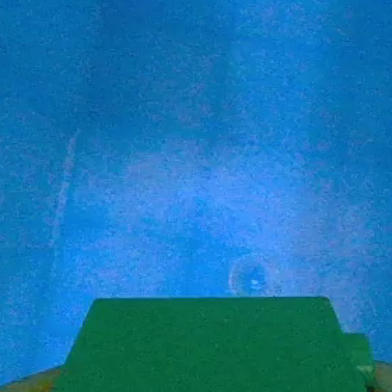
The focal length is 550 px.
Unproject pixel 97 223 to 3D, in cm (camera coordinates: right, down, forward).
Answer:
(-3.0, 0.8, 17.0)

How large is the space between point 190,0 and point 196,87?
29 mm

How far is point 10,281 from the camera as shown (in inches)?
5.59

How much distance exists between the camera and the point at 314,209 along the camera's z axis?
0.170 meters

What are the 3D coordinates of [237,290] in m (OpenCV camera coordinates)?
(0.013, 0.029, 0.169)

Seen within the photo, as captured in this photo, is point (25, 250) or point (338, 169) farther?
point (338, 169)

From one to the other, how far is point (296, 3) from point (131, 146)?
0.071 meters

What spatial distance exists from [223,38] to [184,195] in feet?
0.170

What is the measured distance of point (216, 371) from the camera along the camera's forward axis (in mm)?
69

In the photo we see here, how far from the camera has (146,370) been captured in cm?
7.0

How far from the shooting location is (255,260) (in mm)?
169

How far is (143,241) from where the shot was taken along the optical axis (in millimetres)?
170

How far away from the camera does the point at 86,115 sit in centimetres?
17.2

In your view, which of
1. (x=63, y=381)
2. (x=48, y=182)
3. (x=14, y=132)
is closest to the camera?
(x=63, y=381)

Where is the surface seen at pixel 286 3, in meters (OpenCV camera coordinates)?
(0.029, -0.062, 0.175)

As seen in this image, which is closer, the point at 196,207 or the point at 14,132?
the point at 14,132

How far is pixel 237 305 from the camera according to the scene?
3.38 inches

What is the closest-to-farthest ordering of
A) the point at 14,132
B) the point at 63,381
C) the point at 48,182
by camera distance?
the point at 63,381 < the point at 14,132 < the point at 48,182

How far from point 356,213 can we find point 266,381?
0.368 ft

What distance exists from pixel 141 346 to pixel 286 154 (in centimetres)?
10.8

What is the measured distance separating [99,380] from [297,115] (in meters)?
0.123

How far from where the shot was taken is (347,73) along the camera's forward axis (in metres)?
0.173

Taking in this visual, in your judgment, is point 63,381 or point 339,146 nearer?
point 63,381
